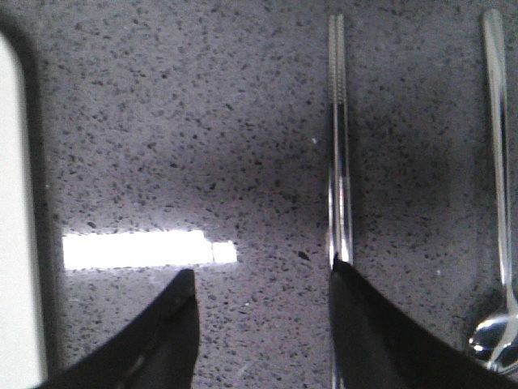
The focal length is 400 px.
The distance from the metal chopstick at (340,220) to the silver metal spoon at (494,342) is 4 inches.
